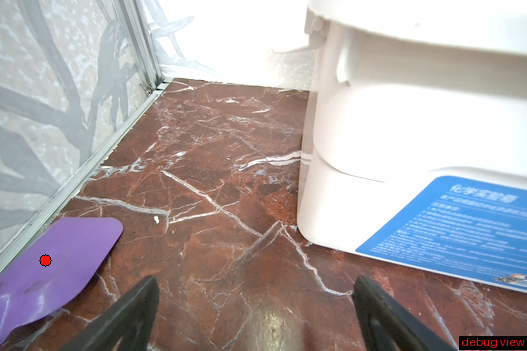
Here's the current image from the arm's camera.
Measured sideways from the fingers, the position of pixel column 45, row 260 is 16.3 cm left.
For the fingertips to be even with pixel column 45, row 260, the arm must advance 4.9 cm.
